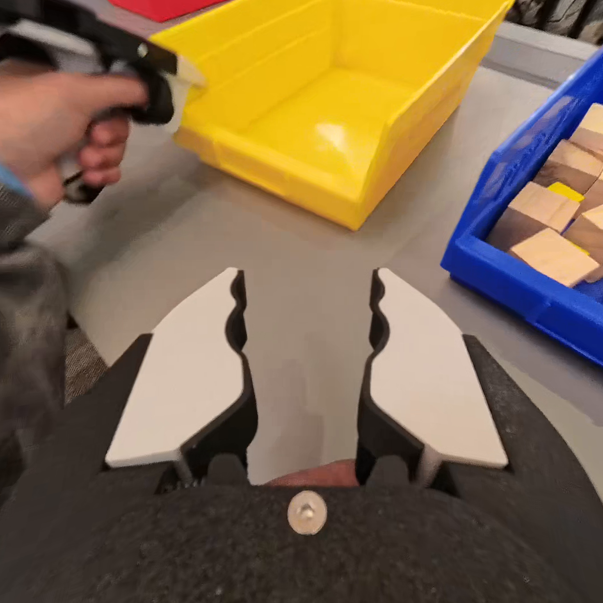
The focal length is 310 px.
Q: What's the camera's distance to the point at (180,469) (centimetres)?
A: 6.3 cm
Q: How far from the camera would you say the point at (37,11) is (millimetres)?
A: 171 mm
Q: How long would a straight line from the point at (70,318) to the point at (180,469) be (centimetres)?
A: 26.4 cm
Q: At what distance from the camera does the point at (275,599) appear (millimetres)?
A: 42 mm
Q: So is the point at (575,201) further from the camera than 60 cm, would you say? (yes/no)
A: no
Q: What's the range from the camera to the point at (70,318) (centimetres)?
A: 26.7 cm
